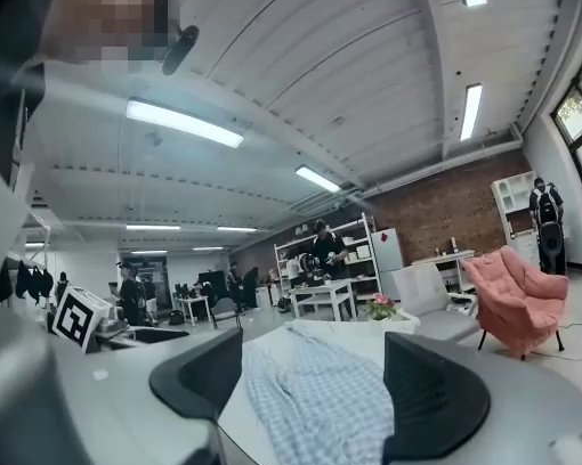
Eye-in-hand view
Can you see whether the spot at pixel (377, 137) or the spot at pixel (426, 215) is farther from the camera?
The spot at pixel (426, 215).
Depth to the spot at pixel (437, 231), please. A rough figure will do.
About 2.9 meters.
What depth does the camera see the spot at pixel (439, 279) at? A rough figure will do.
About 1.1 meters.
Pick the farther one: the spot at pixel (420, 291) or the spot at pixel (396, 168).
The spot at pixel (396, 168).
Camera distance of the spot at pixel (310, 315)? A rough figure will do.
About 3.6 meters.
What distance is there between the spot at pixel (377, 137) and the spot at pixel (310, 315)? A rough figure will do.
About 3.7 meters.
